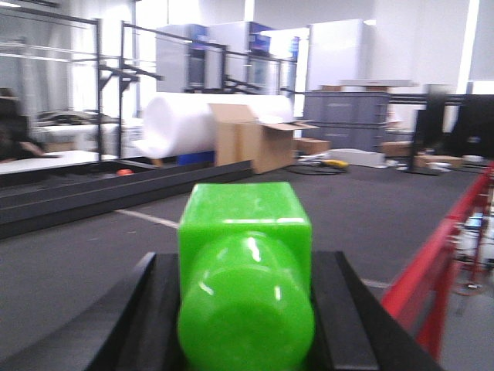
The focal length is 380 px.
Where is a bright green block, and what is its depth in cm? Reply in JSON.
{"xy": [245, 317], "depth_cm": 8.5}
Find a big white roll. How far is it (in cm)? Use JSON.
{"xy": [179, 127], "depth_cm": 196.5}
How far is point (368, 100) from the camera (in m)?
2.62
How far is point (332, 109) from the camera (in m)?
2.75
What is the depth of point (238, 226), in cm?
9.9
